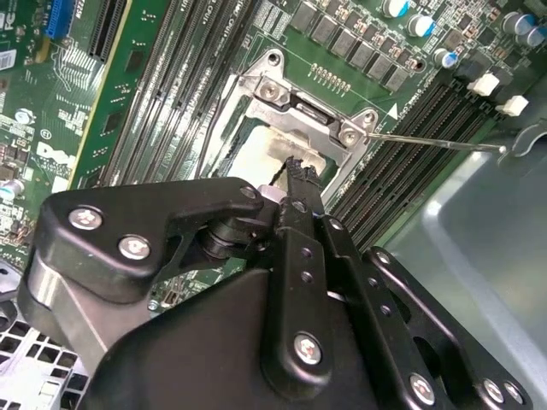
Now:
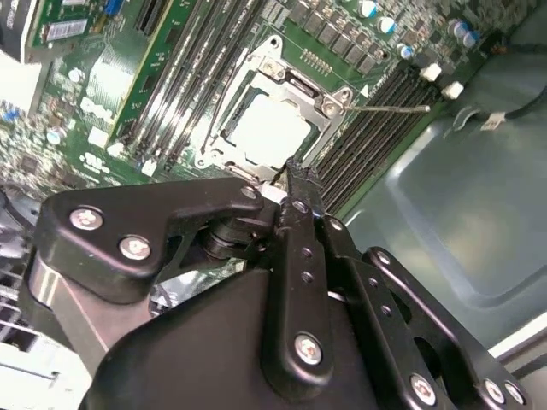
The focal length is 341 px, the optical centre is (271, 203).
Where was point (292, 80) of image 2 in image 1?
[299, 105]
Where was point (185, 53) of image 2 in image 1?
[159, 80]
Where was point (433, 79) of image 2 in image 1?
[488, 94]
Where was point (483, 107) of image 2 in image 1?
out of view
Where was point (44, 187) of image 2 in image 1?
[8, 247]
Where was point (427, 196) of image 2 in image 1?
[484, 246]
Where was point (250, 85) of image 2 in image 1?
[245, 115]
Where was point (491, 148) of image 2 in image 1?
out of view
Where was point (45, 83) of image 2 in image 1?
out of view
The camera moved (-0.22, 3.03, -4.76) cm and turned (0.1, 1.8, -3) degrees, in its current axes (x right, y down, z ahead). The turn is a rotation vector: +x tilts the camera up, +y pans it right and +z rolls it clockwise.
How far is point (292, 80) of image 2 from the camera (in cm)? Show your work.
Same point in image 1: (299, 105)
Lens distortion: small
Without the rotation = (299, 105) rotated by (-0.1, -1.8, 3) degrees = (293, 107)
Disparity in y = 107 − 80 = 27 px
Pixels from centre = 107 − 203 = -96 px
Depth = (focal length × move down − pixels from centre × move ahead) / disparity = (341 × 3.03 − (-96) × (-4.76)) / 27 = (1033.23 − 456.96) / 27 = 576.27 / 27 = 21.3 cm
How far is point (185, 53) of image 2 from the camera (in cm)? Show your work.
Same point in image 1: (159, 80)
Lens distortion: small
Without the rotation = (159, 80) rotated by (-0.1, -1.8, 3) degrees = (154, 73)
Disparity in x = 154 − 185 = -31 px
Pixels from centre = 154 − 271 = -117 px
Depth = (focal length × move right − pixels from centre × move ahead) / disparity = (341 × (-0.22) − (-117) × (-4.76)) / (-31) = (-75.02 − 556.92) / (-31) = -631.94 / (-31) = 20.4 cm
